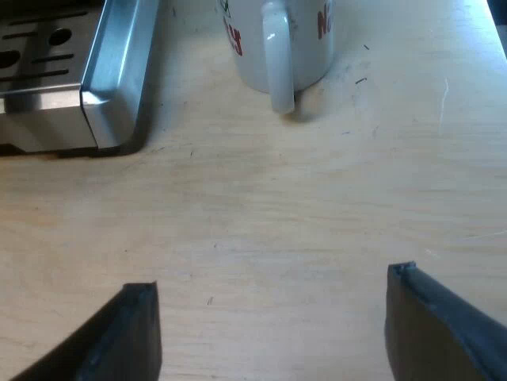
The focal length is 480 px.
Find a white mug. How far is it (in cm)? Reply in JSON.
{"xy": [280, 39], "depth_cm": 30.2}
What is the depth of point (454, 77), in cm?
36.3
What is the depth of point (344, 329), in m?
0.278
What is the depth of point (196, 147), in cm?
36.5
